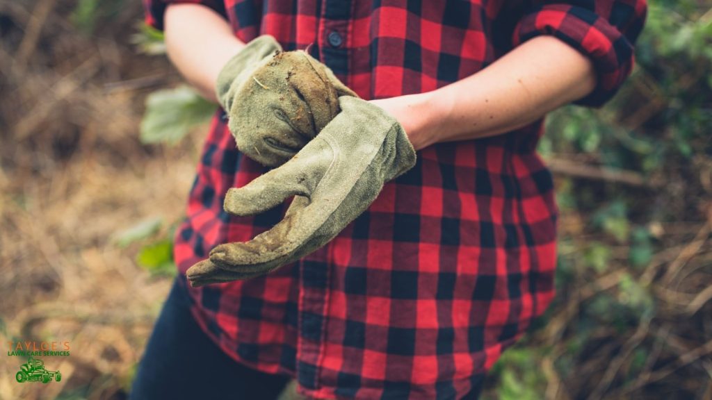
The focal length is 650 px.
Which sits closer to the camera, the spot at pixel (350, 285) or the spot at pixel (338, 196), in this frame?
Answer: the spot at pixel (338, 196)
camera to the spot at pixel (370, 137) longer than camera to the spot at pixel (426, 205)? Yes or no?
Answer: no
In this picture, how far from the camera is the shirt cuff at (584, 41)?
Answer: ~0.66 m
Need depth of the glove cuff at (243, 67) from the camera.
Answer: ~0.69 m
